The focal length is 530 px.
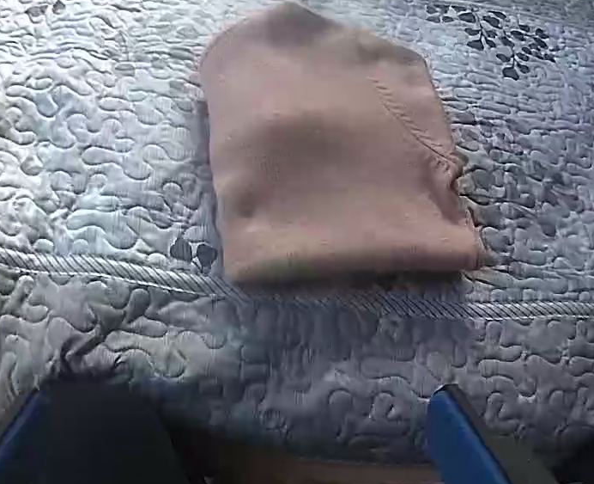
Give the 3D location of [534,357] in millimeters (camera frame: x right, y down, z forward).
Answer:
(212, 100, 426)

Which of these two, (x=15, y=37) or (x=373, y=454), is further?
(x=15, y=37)

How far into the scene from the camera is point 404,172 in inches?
17.37

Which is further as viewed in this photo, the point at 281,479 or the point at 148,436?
the point at 281,479

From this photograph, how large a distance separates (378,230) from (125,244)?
20.0cm

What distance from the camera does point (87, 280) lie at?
1.236 ft

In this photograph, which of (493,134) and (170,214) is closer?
(170,214)

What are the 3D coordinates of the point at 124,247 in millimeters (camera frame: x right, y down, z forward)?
(-134, 4, 395)

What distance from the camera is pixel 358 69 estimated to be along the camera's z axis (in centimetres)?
47.7

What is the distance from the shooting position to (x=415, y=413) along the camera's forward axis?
1.295ft

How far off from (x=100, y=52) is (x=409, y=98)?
0.321 metres

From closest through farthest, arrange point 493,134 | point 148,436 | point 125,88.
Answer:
1. point 148,436
2. point 125,88
3. point 493,134

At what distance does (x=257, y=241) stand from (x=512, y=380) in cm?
24.8

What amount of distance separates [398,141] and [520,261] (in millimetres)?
163

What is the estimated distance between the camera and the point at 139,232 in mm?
405

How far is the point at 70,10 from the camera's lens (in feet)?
1.750

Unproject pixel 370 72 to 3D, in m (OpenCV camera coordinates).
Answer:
(0.072, -0.161, 0.484)

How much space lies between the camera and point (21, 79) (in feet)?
1.489

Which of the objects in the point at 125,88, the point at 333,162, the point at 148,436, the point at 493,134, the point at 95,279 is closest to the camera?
the point at 148,436

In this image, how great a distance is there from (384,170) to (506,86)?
0.913ft

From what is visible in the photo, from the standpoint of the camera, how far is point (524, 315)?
443mm

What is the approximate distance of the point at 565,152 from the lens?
0.548m

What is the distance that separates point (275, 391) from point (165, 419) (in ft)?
0.282
